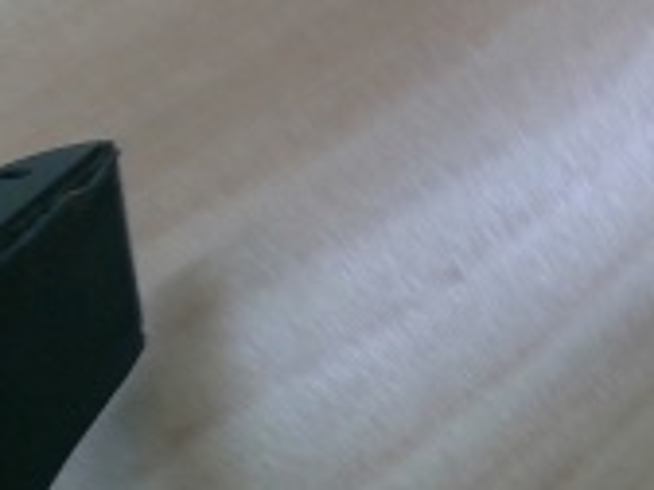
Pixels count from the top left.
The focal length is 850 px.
**Question:** So how far away from us is the spot at (441,289) in this picture (cm)? No need to be exact. Don't use digits.
**Answer:** Eleven centimetres.

**Question:** So how far away from us is the spot at (601,149) in this picture (cm)? No need to be exact. Don't use digits.
**Answer:** Eleven centimetres.

**Question:** So how far away from us is the spot at (297,278) in this picture (cm)? No need to be exact. Don't use digits.
**Answer:** Eleven centimetres.

